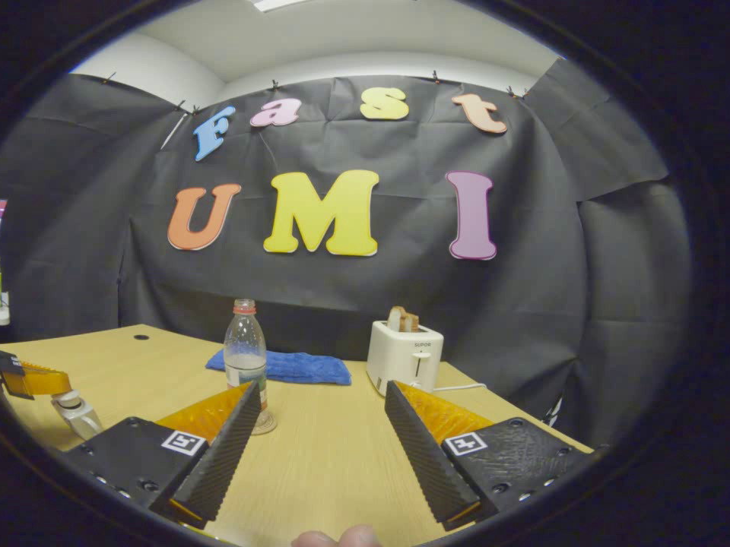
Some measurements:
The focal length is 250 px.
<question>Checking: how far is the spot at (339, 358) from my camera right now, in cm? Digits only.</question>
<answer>70.6</answer>
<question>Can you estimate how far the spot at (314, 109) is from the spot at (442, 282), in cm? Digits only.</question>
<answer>98.9</answer>
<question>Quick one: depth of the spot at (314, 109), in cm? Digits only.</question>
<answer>85.5</answer>
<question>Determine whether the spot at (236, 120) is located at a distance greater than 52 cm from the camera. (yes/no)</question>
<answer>yes</answer>
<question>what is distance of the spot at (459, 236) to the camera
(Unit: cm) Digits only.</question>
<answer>67.1</answer>
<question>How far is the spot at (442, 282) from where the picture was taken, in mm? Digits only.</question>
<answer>679</answer>
